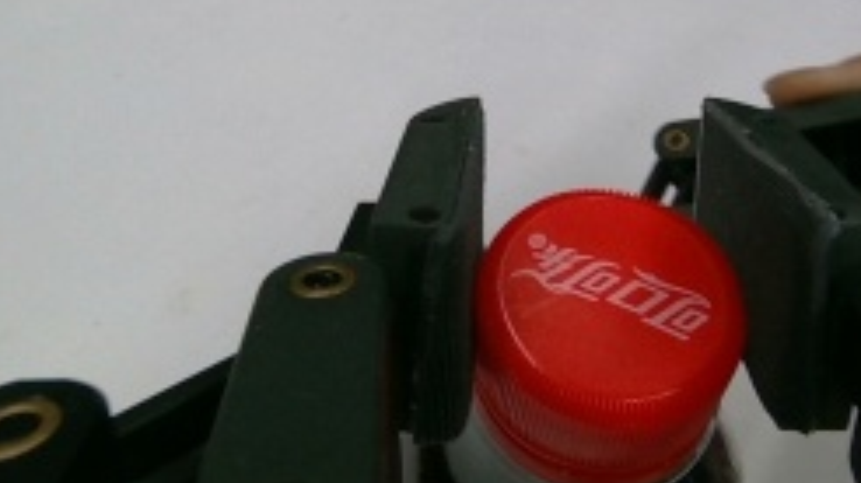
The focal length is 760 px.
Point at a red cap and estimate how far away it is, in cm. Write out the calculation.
Position in the image: (603, 330)
Endpoints: (477, 346), (740, 346)
Size in the image = 740 - 477 = 263 px
Actual size ≈ 3.1 cm
Distance from the camera = focal length · actual size / size in the image = 760 · 3.1 / 263 = 9.0 cm
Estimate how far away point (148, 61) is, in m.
0.33
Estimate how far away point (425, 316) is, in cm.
7.9
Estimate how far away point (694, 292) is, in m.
0.10
